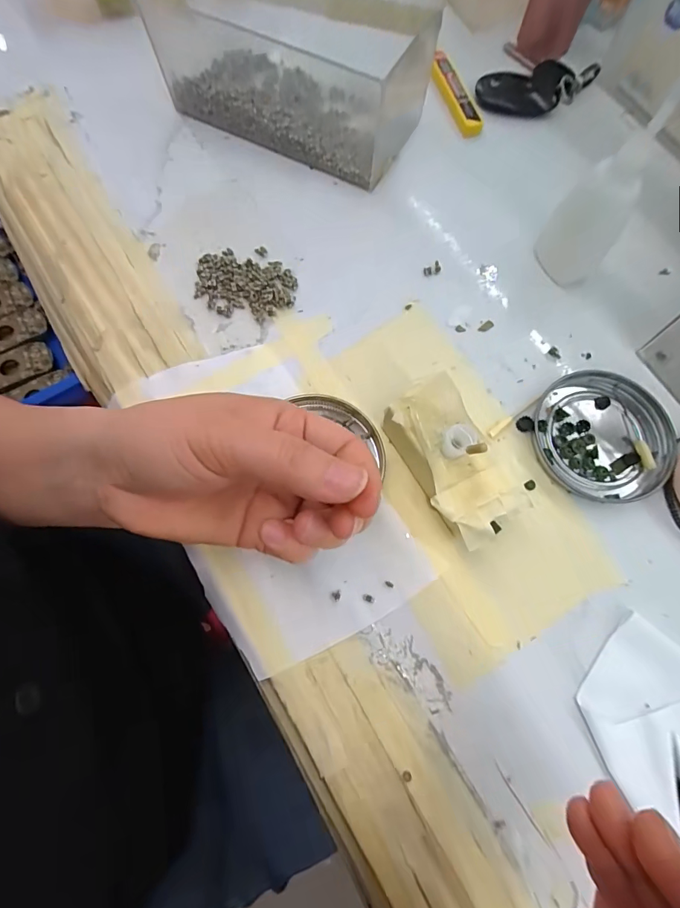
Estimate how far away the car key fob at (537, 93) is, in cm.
33.6
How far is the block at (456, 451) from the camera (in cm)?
22.5
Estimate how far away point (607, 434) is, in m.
0.245
